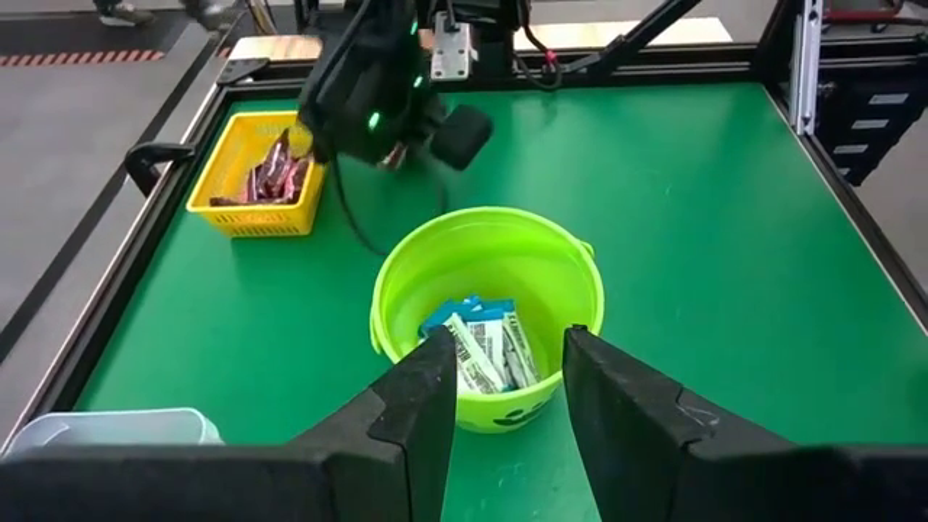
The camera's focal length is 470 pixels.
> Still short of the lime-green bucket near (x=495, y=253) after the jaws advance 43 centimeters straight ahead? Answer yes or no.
No
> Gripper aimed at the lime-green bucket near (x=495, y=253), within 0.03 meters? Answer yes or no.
No
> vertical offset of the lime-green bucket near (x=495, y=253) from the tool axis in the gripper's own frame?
6.3 centimeters down
